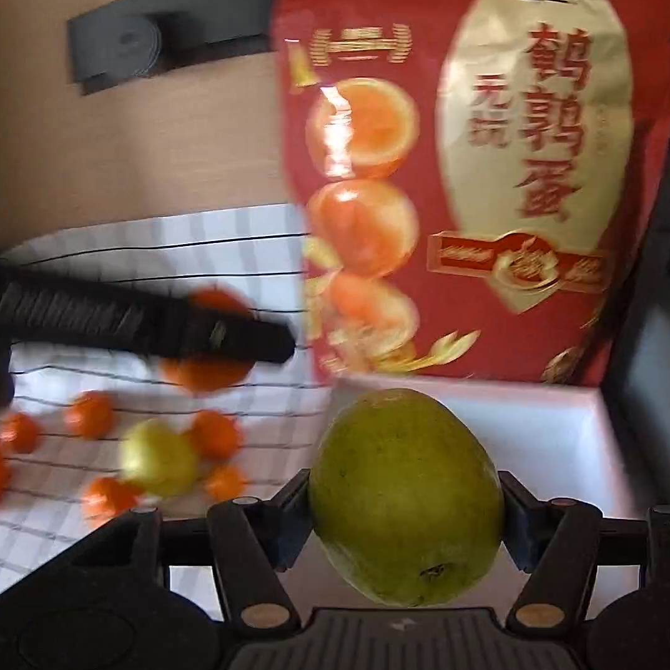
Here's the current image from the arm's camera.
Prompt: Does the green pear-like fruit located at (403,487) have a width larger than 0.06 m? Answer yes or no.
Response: no

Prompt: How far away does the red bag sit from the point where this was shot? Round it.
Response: 0.25 m

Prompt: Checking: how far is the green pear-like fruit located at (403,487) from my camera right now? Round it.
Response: 0.10 m

